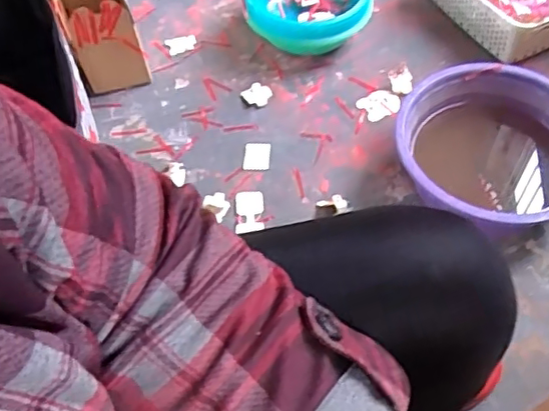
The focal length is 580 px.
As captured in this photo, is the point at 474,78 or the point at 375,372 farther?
the point at 474,78

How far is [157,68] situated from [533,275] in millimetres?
749

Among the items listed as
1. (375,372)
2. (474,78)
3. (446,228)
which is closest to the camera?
(375,372)

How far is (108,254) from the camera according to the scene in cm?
25.2

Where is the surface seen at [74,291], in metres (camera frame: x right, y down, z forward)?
(-0.077, 0.033, 0.228)

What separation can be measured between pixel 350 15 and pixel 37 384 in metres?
0.92

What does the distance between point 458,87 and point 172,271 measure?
750 millimetres

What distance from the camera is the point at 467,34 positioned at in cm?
104.2

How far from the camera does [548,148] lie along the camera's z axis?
902 millimetres

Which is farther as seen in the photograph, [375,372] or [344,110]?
[344,110]

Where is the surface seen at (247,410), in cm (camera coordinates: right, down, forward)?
(-1.2, 9.3, 27.1)

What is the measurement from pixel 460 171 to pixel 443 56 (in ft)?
0.80

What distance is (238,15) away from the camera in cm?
112.1

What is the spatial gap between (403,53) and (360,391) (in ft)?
2.95

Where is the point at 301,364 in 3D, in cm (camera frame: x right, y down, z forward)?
(1.3, 7.4, 27.6)

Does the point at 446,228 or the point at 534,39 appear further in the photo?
the point at 534,39

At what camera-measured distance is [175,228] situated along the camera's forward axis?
0.968 feet

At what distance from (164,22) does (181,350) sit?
100.9 centimetres

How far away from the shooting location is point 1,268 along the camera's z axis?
178 mm

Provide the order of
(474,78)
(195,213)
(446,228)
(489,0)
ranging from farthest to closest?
(489,0) → (474,78) → (446,228) → (195,213)

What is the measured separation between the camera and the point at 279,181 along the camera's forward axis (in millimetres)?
954

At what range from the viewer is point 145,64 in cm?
103.4

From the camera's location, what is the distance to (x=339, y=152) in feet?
3.19
